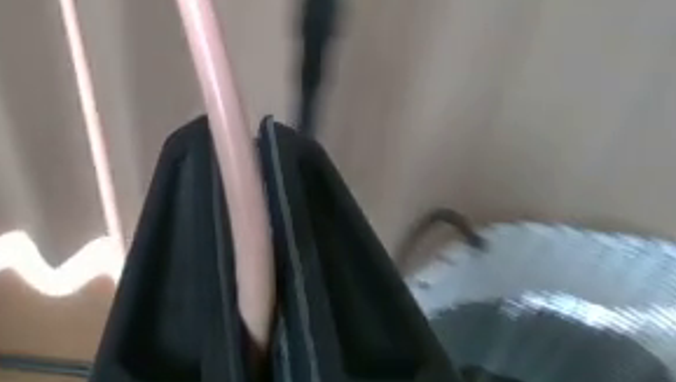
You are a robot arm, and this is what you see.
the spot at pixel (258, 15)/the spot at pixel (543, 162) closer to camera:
The spot at pixel (258, 15).
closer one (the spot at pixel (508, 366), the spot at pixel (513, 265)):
The spot at pixel (513, 265).
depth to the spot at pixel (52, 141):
99 cm.
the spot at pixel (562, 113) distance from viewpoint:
107 cm.
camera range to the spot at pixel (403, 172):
112 cm.
